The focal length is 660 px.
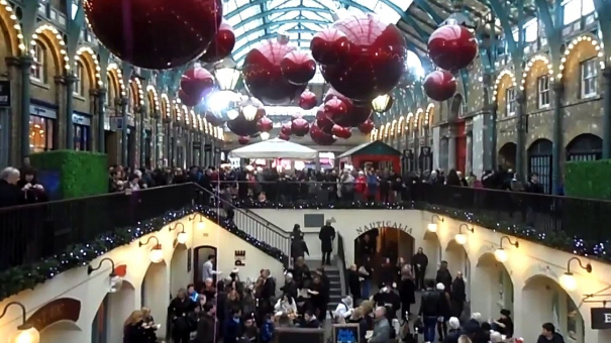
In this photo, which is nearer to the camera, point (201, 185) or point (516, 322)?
point (516, 322)

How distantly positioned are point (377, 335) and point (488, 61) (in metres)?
19.0

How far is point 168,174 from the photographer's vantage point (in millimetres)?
21445

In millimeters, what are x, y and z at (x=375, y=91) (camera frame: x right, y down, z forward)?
(805, -928, 7573)

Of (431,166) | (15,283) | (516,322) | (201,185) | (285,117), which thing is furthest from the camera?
(285,117)

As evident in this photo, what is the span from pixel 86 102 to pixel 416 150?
24966 mm

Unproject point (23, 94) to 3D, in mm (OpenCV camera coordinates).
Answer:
(-6807, -1867, 15930)

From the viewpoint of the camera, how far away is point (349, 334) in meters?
11.7

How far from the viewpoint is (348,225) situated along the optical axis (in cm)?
2485

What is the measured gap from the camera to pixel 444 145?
34.7m

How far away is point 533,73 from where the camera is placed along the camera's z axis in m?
23.2

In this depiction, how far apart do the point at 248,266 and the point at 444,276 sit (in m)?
6.75

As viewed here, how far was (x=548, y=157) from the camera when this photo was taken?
21997mm

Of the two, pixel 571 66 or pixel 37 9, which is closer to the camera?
pixel 37 9

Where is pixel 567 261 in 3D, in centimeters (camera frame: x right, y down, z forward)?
(475, 164, 1189)

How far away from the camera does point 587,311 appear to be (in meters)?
11.3

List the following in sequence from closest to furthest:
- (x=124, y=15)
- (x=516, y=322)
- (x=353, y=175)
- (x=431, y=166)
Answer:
(x=124, y=15), (x=516, y=322), (x=353, y=175), (x=431, y=166)

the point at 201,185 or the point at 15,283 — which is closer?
the point at 15,283

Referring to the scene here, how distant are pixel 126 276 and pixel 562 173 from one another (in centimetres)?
1419

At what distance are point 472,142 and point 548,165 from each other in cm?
749

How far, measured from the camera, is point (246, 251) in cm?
2138

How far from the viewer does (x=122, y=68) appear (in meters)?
24.7

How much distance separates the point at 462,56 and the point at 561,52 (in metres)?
13.2
